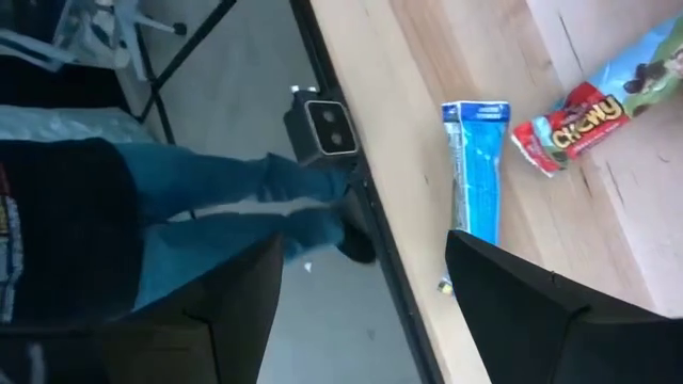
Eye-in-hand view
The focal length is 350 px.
From the wrist camera's point of view, how high or low is the red-green bar @ (x=582, y=112) relative to the gripper's aim in centimeters? Round it. Count down as positive.

-3

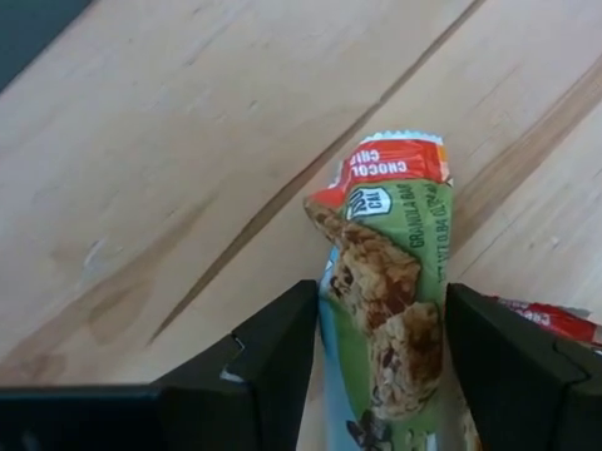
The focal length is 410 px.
From the wrist camera's point of view, how high or low is the green granola bar @ (x=386, y=295) relative to the gripper's aim in centimeters? Round it. Count down as positive.

-1

